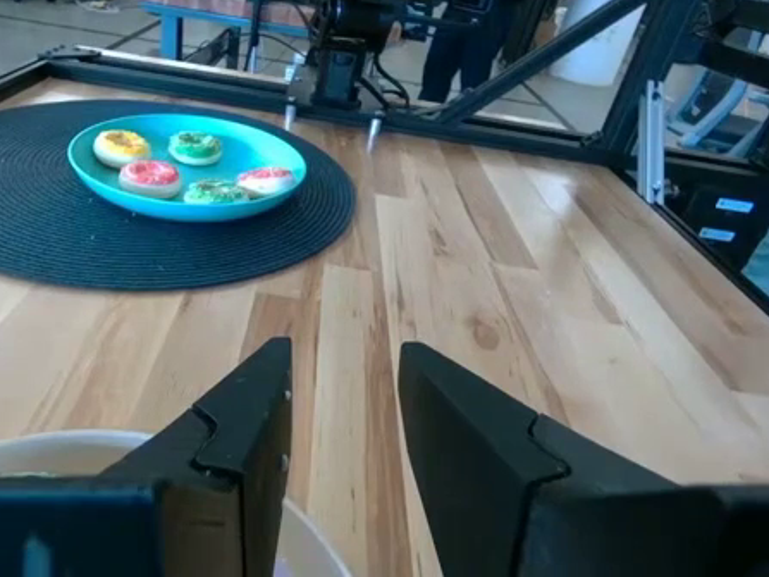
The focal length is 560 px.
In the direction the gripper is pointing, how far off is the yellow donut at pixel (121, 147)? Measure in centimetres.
40.6 centimetres
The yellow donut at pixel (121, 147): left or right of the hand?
left
